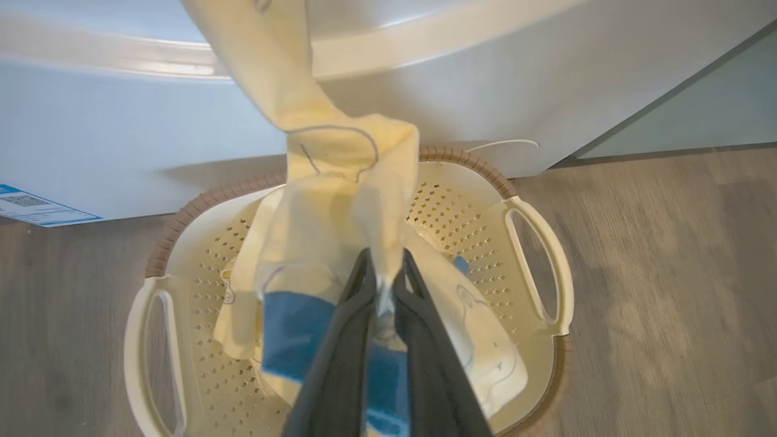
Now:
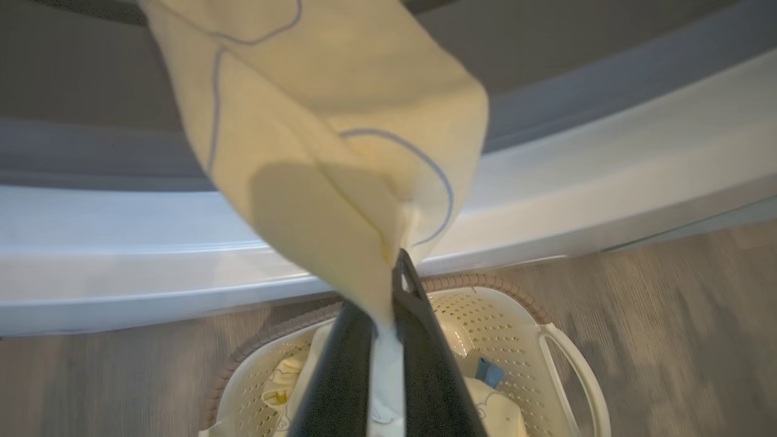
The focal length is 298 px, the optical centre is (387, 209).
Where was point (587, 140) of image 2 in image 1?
out of view
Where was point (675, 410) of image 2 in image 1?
[644, 328]
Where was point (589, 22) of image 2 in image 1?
out of view
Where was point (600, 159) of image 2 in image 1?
out of view
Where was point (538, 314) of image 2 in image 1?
[504, 187]
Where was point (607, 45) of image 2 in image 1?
out of view
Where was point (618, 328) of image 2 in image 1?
[591, 248]
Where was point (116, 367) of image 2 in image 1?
[76, 266]
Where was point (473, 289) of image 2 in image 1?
[440, 168]
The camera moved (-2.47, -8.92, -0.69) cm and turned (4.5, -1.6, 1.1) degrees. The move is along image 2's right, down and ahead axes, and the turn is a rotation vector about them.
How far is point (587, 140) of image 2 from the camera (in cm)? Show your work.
In image 1: out of view, so can't triangulate
Estimated depth ≈ 11.0 cm
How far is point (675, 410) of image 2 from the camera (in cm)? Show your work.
In image 1: (644, 328)
Lens distortion: too large to triangulate
Estimated depth ≈ 38.8 cm
